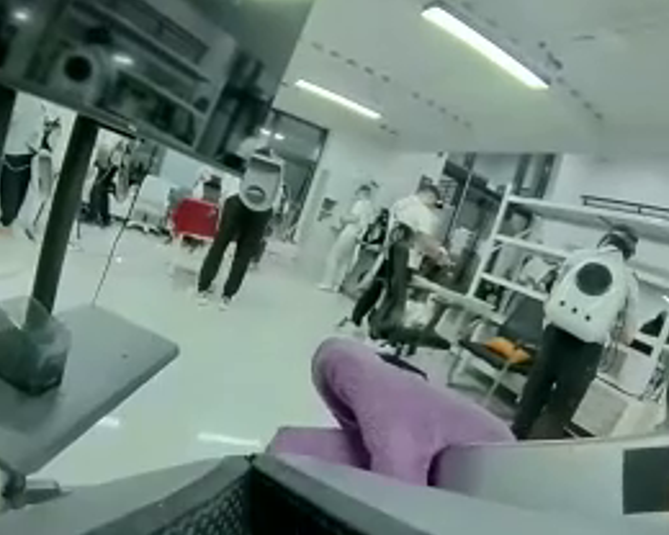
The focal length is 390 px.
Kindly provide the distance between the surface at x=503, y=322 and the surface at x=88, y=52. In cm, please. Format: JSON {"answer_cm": 350.8}
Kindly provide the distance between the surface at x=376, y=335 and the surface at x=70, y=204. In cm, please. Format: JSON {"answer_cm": 251.2}
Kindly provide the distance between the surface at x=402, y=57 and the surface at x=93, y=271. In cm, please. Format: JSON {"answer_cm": 373.7}
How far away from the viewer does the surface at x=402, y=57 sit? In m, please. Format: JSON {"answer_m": 3.921}
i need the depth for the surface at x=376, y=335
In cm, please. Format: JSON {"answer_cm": 289.6}
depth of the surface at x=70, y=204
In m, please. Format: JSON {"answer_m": 0.596}
